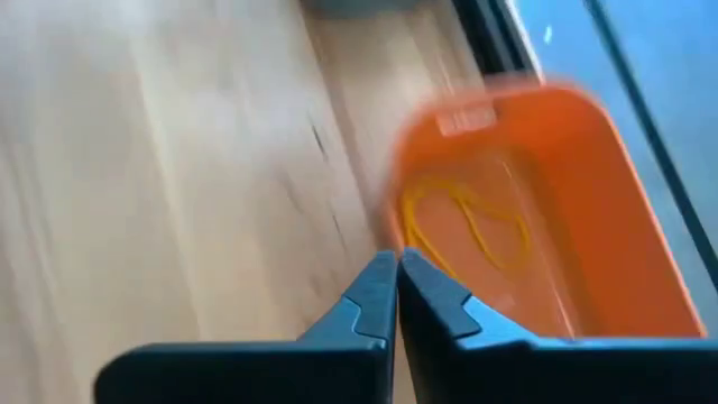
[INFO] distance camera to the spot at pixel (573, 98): 6 in.
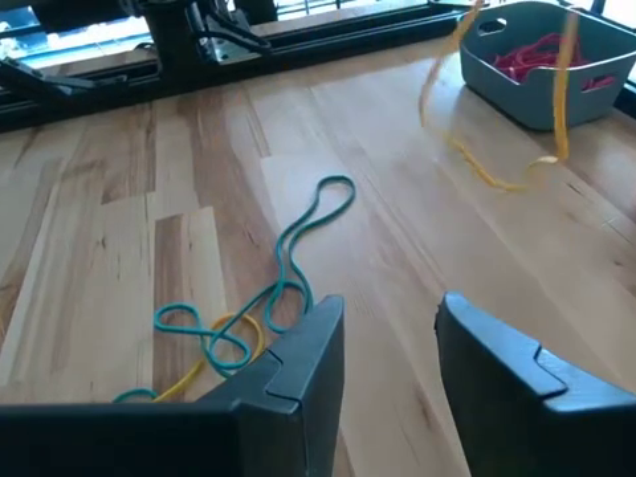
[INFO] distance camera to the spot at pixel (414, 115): 16 in.
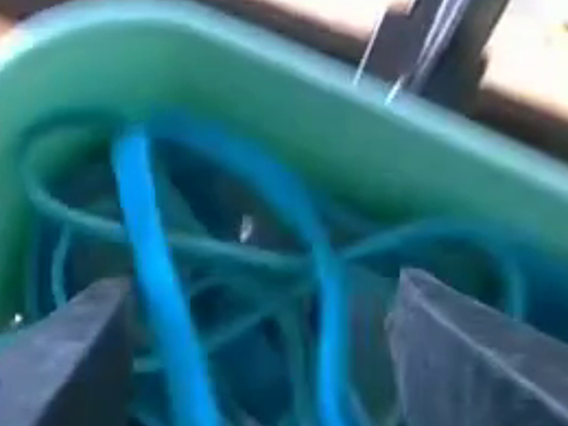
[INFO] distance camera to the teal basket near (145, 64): 5 in.
